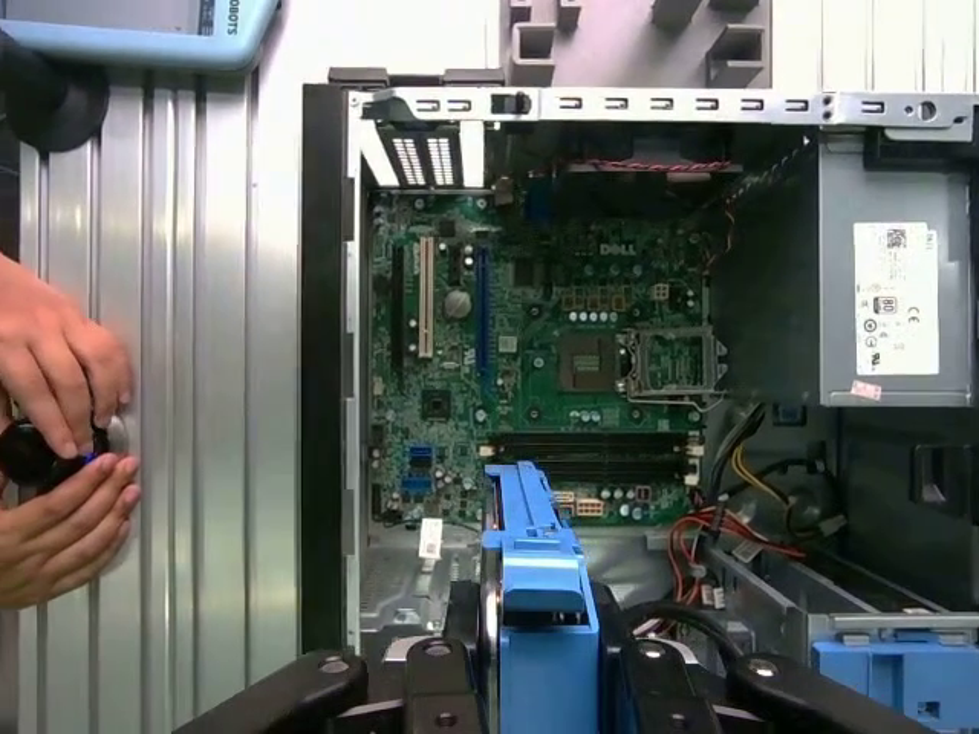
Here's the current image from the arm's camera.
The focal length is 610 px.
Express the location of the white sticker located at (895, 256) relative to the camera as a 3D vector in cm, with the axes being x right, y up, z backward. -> (20.6, 6.0, -30.4)
